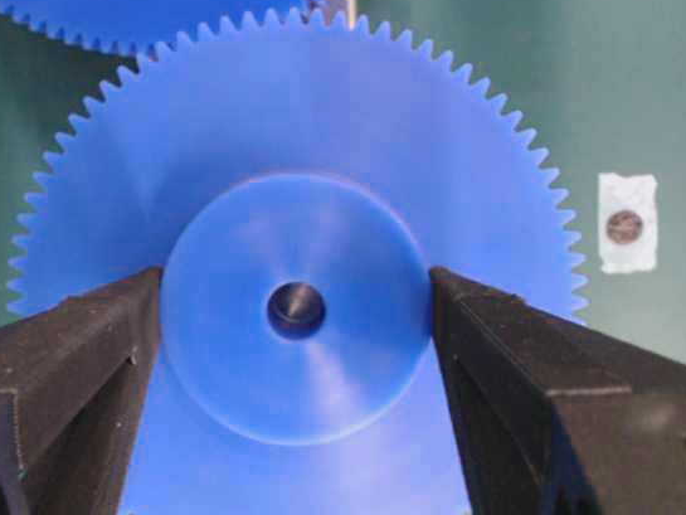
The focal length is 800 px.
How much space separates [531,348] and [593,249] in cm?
14.4

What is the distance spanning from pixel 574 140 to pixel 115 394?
0.531 feet

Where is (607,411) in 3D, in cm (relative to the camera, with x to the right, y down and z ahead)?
(3.0, 1.8, 9.3)

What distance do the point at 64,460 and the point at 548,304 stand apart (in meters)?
0.096

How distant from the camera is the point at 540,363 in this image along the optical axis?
107 millimetres

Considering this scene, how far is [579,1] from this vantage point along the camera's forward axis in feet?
0.771

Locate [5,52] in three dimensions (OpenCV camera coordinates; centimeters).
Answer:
(-10.5, -6.4, 24.4)

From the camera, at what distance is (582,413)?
0.093 metres

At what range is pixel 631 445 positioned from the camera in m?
0.089

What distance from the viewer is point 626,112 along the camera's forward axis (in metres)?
0.240

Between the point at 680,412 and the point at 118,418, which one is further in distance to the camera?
the point at 118,418

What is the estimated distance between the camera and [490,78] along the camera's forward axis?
0.239 meters

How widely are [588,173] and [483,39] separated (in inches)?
2.00

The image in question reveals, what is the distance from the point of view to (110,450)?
0.132 m

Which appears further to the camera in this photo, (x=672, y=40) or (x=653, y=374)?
(x=672, y=40)

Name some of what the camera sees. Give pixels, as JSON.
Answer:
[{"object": "small gear", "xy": [293, 226]}, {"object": "shaft", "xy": [295, 310]}]

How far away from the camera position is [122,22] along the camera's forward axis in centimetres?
19.2

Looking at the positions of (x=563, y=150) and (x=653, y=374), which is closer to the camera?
(x=653, y=374)
